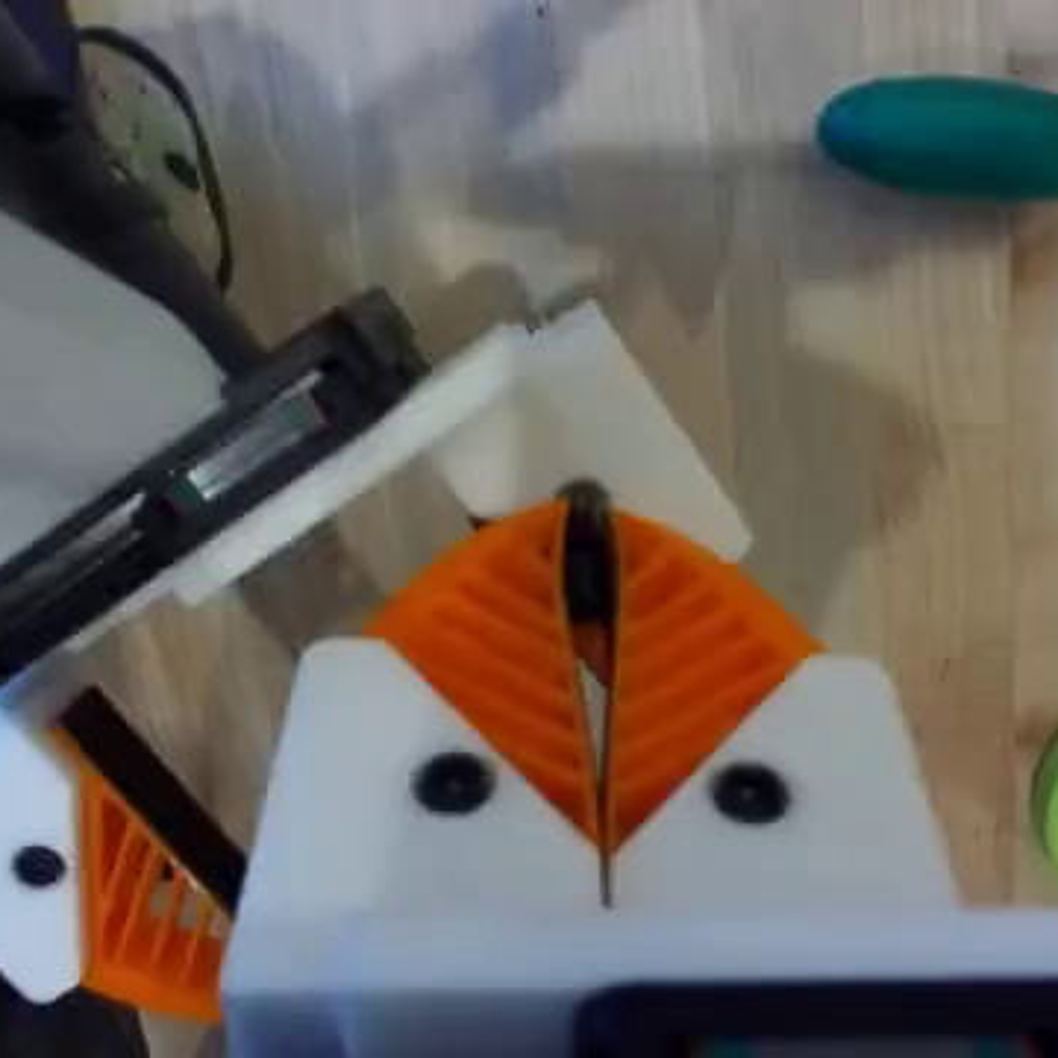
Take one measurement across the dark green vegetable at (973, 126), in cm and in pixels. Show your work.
Physical size ~ 3.2 cm
Edges: (969, 194), (976, 80)
Apparent size = sqrt((976 - 969)**2 + (194 - 80)**2) = 114 px
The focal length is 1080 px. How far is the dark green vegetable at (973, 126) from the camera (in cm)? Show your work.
Depth = focal length * physical size / apparent size = 1080 * 3.2 / 114 = 30.3 cm
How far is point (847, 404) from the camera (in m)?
0.361
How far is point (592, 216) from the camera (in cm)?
34.9
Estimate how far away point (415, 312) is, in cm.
36.1
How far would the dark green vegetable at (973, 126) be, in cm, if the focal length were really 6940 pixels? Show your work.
Depth = focal length * physical size / apparent size = 6940 * 3.2 / 114 = 194.8 cm
